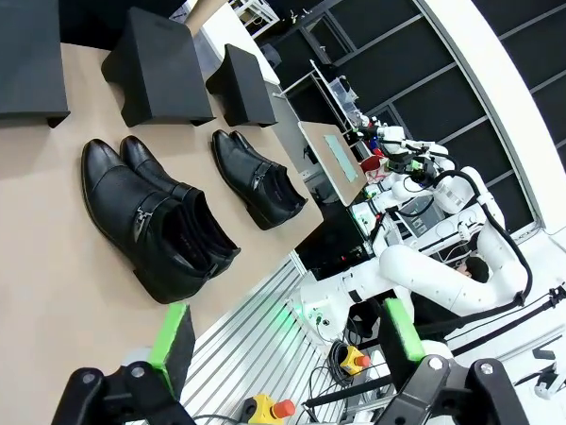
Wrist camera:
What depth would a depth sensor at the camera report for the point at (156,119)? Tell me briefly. Roughly 0.6 m from the viewpoint.
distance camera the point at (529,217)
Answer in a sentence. It's about 3.5 m away.
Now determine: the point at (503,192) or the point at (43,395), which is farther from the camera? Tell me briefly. The point at (503,192), by depth.
